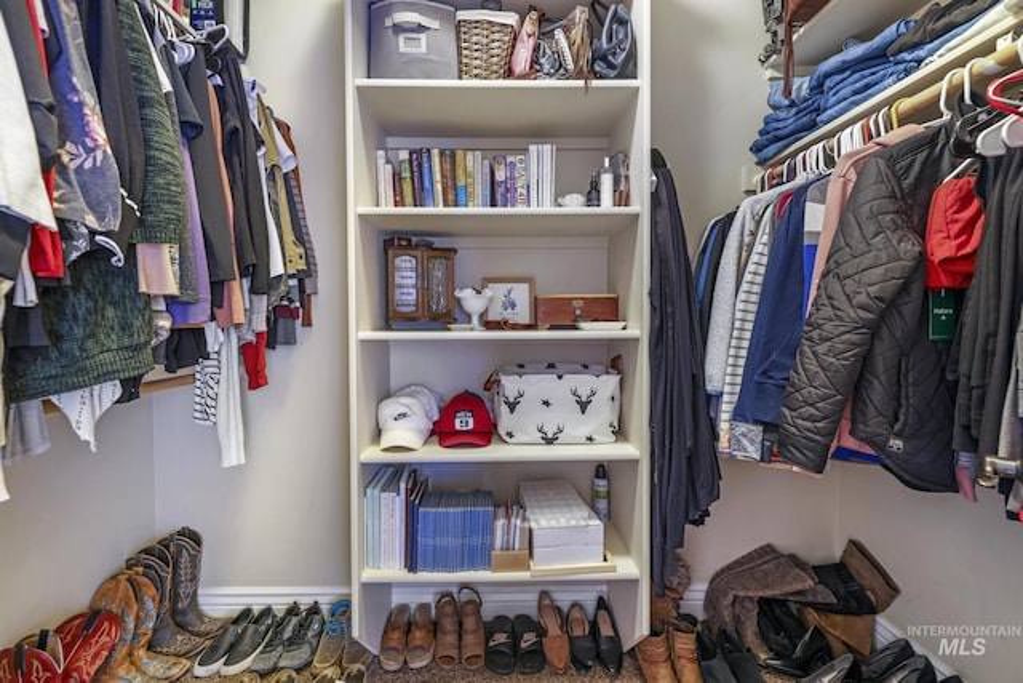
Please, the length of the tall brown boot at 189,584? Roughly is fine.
roughly 1 foot
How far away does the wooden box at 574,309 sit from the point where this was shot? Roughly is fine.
roughly 5 feet
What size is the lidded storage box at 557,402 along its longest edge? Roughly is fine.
roughly 1 foot
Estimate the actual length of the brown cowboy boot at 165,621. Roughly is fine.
roughly 1 foot
